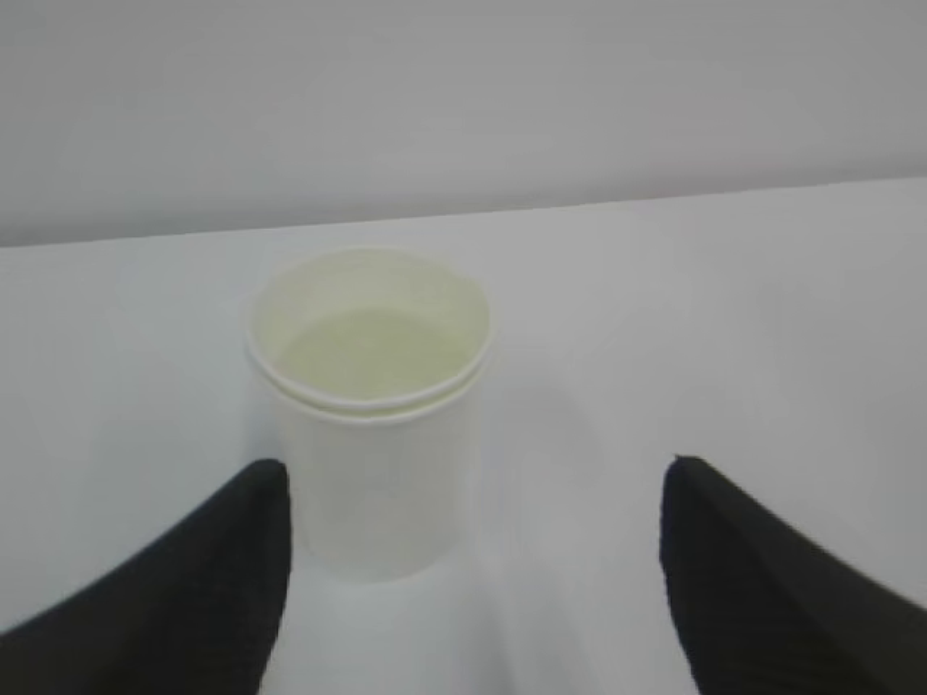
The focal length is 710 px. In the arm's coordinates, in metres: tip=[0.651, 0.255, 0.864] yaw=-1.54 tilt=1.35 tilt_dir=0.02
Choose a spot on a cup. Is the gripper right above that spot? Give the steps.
Cup: at (370, 413)
Going straight down, the gripper lands: below the image
Error right in the image ≈ -0.025 m
Error up in the image ≈ 0.049 m
Image right, in the arm's axes = (cos(yaw), sin(yaw)) = (cos(-1.54), sin(-1.54)) = (0.031, -1.000)
Image up, in the arm's axes = (-sin(yaw), cos(yaw)) = (1.000, 0.031)
Move = error right × image right + error up × image up = -0.025 × (0.031, -1.000) + 0.049 × (1.000, 0.031) = (0.048, 0.027) m
Goal = tip + move = (0.651, 0.255) + (0.048, 0.027) = (0.699, 0.282) m
Distance to move = √(0.048² + 0.027²) = 0.055 m
Lined up (within 0.02 m)? 0.055 ≥ 0.02, so no
